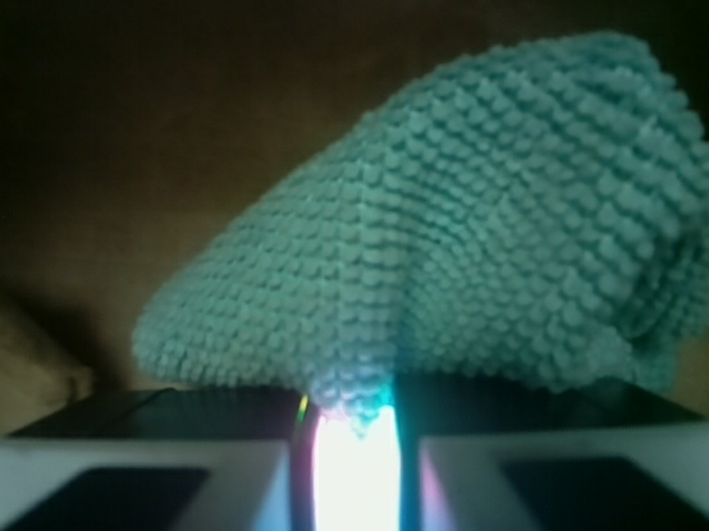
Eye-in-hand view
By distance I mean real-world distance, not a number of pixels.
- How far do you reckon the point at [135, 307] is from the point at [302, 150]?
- 4.1 cm.
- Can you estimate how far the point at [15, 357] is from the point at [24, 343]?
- 0.3 cm.
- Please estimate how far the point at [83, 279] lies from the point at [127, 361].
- 1.7 cm.
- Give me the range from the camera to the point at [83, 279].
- 7.3 cm.
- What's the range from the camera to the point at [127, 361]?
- 7.3 cm.
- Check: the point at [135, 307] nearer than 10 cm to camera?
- Yes.
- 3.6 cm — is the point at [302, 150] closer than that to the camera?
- No.
